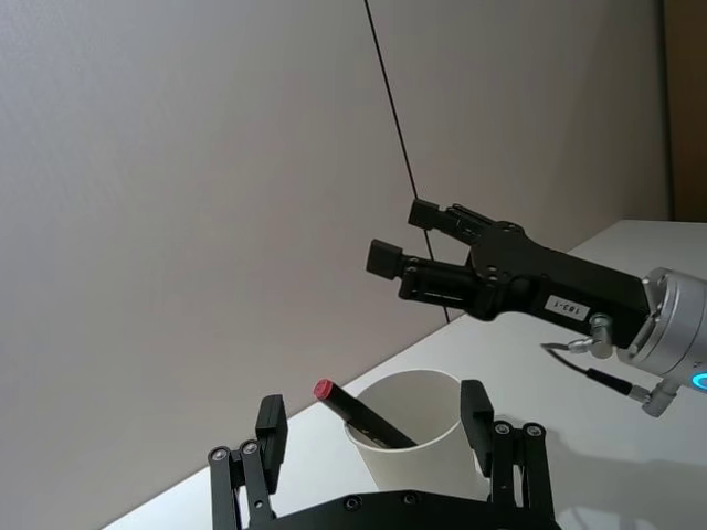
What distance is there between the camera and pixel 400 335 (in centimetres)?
59.0

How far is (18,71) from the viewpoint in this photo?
0.352 m

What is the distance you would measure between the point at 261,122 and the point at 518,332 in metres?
0.402

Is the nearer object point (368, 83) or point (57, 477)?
point (57, 477)

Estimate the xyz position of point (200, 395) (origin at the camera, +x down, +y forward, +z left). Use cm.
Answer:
(14.7, 46.3, 16.5)

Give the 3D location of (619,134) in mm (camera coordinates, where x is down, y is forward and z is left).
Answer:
(-221, 767, -470)

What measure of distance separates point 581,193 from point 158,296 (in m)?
0.677

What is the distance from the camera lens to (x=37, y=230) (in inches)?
14.66

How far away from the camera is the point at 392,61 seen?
52.8 centimetres

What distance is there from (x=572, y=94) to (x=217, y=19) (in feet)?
1.823

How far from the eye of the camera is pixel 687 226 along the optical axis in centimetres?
70.6

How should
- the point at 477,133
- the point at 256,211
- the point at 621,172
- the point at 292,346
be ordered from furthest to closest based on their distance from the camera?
1. the point at 621,172
2. the point at 477,133
3. the point at 292,346
4. the point at 256,211

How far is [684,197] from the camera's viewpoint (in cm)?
84.1

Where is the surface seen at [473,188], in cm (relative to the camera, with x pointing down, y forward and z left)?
(-10.0, 62.0, -16.8)

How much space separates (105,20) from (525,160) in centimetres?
56.0

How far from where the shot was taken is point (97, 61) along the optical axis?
37.9 centimetres

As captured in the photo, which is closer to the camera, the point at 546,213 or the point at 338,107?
the point at 338,107

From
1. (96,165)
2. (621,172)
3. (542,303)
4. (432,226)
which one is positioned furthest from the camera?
(621,172)

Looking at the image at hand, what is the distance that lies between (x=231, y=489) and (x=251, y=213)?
1.159ft

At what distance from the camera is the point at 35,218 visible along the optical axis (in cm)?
37.1

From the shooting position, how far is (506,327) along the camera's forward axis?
1.886ft

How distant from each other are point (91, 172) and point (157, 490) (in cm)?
32.9

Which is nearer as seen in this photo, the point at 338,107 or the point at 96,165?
the point at 96,165
